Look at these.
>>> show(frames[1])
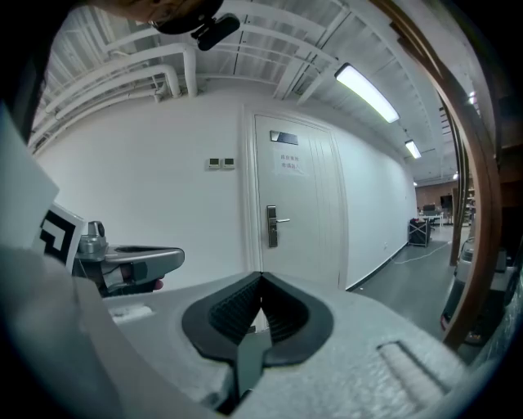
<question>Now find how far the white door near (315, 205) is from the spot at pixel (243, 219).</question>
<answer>0.650 meters.</answer>
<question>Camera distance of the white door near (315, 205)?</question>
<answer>1.069 meters.</answer>
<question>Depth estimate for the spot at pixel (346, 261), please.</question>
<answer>1.146 meters.</answer>
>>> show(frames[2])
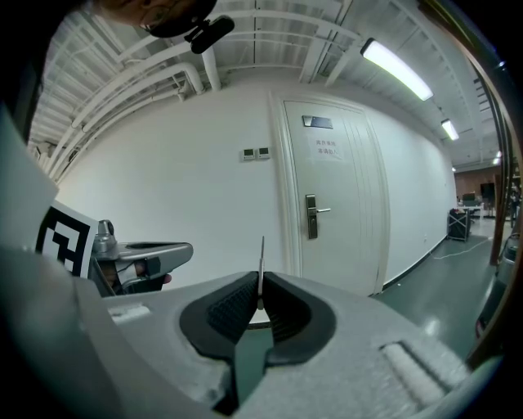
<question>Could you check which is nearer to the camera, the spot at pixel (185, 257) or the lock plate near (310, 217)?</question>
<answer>The spot at pixel (185, 257).</answer>
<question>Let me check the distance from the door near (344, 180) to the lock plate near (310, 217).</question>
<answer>0.424 meters.</answer>
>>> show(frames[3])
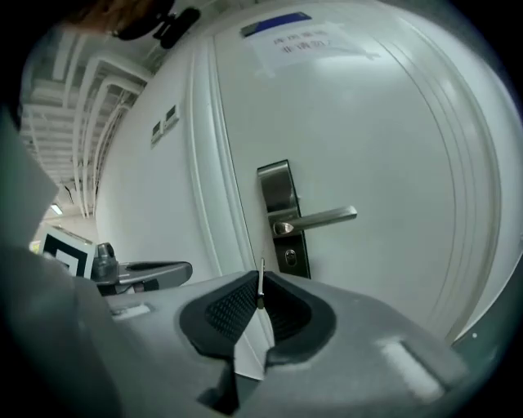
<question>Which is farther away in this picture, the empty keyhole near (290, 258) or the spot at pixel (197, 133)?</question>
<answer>The spot at pixel (197, 133).</answer>
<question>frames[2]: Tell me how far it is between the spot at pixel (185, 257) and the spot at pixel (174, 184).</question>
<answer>0.886 meters.</answer>
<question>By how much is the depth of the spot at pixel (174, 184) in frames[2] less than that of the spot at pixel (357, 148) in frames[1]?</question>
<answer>0.543 meters.</answer>
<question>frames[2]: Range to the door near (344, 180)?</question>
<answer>0.874 meters.</answer>
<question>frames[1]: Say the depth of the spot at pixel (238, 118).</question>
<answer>0.902 meters.</answer>
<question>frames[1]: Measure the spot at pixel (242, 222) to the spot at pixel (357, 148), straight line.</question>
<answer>1.783 meters.</answer>
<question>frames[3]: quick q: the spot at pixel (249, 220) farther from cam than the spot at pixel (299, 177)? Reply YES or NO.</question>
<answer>YES.</answer>
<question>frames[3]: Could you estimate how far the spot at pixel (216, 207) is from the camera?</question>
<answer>0.290 meters.</answer>
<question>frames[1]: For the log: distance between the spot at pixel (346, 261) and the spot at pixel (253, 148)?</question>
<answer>1.475 meters.</answer>
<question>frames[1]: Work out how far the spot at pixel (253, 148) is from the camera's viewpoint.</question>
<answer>0.921 meters.</answer>
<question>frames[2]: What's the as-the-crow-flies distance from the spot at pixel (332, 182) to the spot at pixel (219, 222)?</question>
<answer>0.901 meters.</answer>
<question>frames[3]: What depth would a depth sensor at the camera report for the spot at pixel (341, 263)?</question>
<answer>0.217 meters.</answer>
